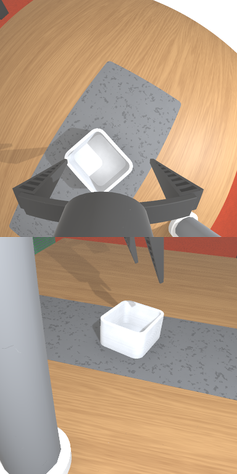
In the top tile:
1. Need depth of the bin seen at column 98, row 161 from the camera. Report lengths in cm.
30.3 cm
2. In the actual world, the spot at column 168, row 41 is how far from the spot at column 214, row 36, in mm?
320 mm
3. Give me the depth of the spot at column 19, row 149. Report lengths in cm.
29.1 cm
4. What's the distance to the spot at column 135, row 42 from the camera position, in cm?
39.5 cm
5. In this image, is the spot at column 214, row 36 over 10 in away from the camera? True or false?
true
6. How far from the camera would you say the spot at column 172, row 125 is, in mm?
342 mm
